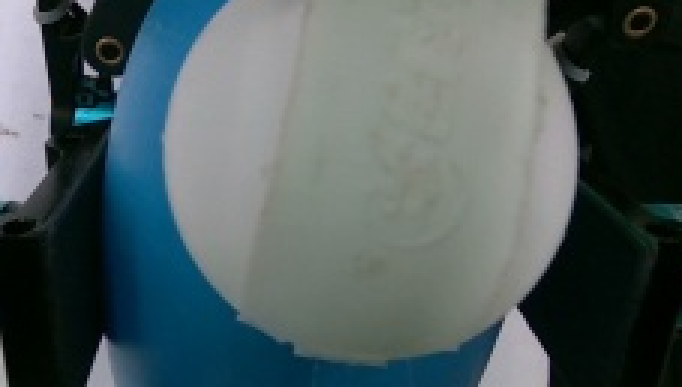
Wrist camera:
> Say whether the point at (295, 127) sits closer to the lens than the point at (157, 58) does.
Yes.
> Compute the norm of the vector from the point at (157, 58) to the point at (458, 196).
I'd say 43 millimeters.
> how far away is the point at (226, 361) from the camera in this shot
I'd say 82 millimeters.
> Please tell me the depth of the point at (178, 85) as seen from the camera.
The depth is 73 millimeters.
